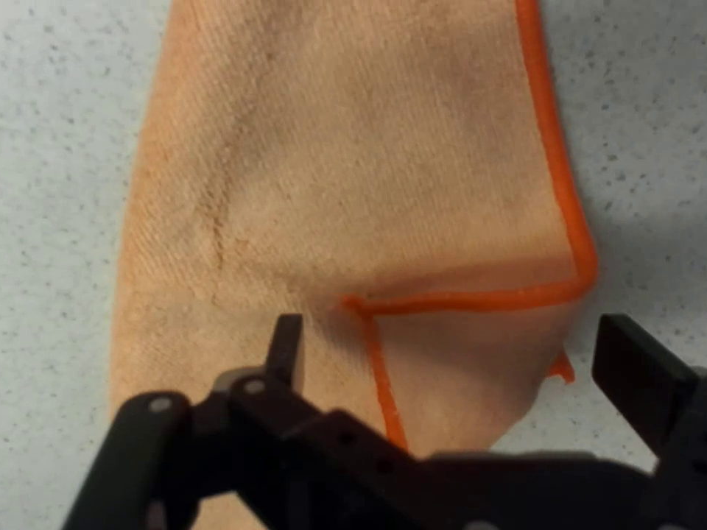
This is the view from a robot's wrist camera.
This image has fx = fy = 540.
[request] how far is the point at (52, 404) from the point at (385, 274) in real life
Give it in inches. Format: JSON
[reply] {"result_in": 5.9}
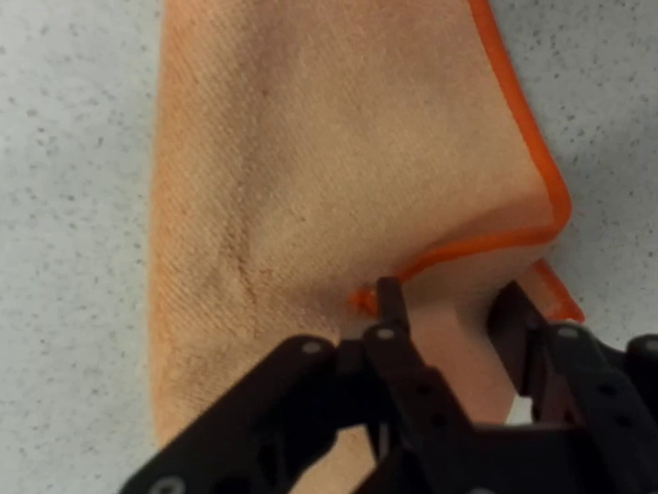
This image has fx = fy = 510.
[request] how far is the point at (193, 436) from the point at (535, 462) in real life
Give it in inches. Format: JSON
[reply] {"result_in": 2.4}
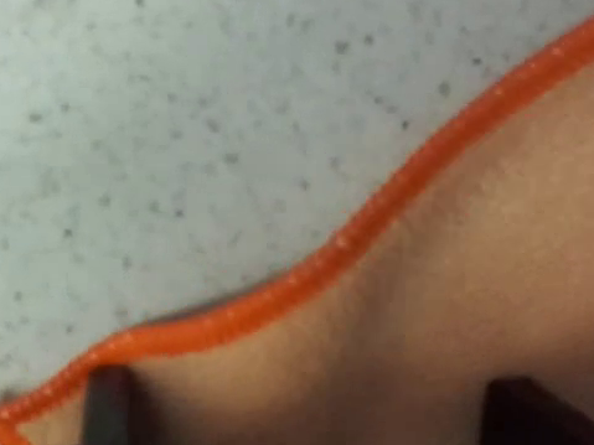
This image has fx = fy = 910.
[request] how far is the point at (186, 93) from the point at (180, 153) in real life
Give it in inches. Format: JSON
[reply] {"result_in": 0.4}
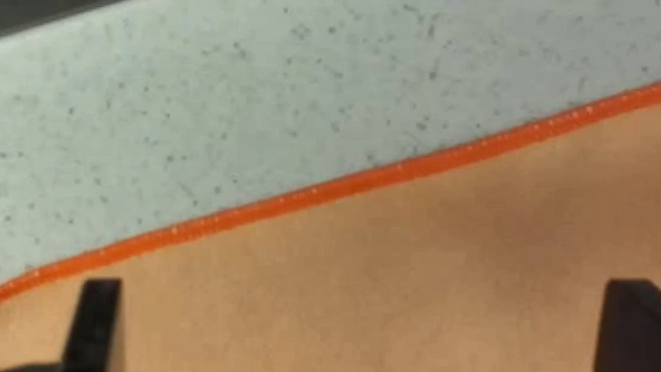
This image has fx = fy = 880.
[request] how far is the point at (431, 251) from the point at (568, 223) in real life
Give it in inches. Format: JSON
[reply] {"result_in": 1.6}
